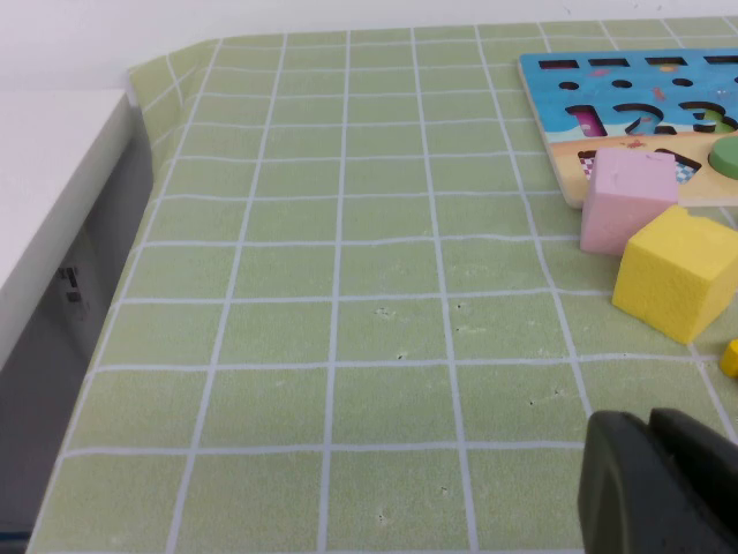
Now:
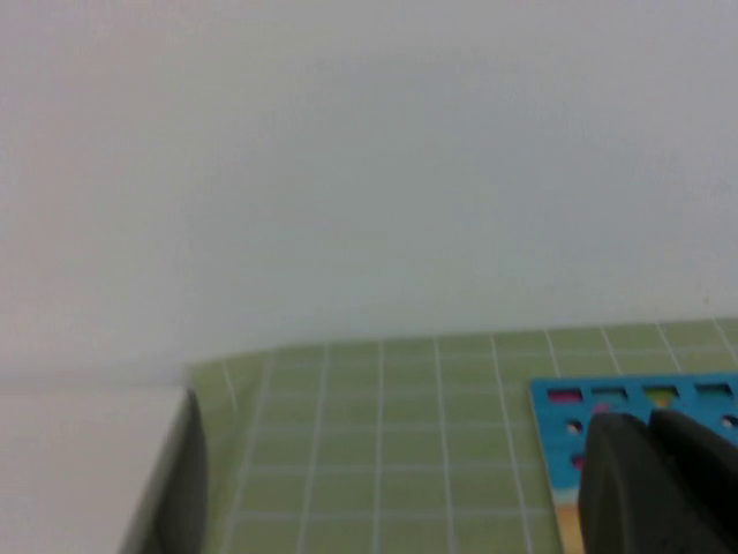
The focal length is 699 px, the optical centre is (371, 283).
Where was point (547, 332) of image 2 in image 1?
[538, 25]
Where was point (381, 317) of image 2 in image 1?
[349, 3]
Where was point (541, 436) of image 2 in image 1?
[531, 95]
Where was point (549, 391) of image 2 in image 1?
[541, 63]
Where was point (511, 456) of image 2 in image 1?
[497, 113]
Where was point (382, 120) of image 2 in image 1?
out of view
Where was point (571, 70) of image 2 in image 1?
out of view
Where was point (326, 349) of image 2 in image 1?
[285, 38]
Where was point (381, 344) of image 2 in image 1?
[348, 34]
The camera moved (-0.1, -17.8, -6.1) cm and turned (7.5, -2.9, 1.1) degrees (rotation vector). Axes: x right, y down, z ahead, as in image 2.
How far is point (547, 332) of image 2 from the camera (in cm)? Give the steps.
Match in image 1: (538, 25)
Lens distortion: small
Without the rotation = (538, 25) rotated by (-7.5, 2.9, -1.1) degrees = (565, 119)
Parallax in y = 119 - 332 = -213 px
Pixels from centre = 119 - 283 = -164 px
Depth = (focal length * move down - pixels from centre * move ahead) / parallax = (699 * (-17.8) - (-164) * (-6.1)) / (-213) = (-12442.2 - 1000.4) / (-213) = -13442.6 / (-213) = 63.1 cm
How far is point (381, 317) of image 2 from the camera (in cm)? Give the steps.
Match in image 1: (349, 3)
Lens distortion: small
Without the rotation = (349, 3) rotated by (-7.5, 2.9, -1.1) degrees = (380, 105)
Parallax in y = 105 - 317 = -212 px
Pixels from centre = 105 - 283 = -178 px
Depth = (focal length * move down - pixels from centre * move ahead) / parallax = (699 * (-17.8) - (-178) * (-6.1)) / (-212) = (-12442.2 - 1085.8) / (-212) = -13528 / (-212) = 63.8 cm
